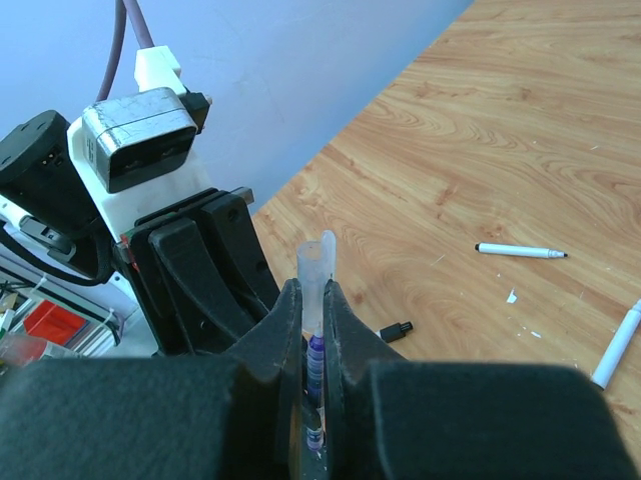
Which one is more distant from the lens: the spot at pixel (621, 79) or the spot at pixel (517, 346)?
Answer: the spot at pixel (621, 79)
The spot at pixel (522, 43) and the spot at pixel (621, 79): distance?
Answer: roughly 18.7 centimetres
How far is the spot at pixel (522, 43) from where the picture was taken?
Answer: roughly 58.3 centimetres
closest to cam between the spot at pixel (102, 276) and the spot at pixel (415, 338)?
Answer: the spot at pixel (102, 276)
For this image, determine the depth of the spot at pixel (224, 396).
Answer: roughly 3.2 centimetres
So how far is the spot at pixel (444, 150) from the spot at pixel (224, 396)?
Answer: roughly 56.0 centimetres
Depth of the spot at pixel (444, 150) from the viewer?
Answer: roughly 54.3 centimetres
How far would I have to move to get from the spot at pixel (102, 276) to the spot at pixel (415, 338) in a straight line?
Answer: roughly 29.2 centimetres
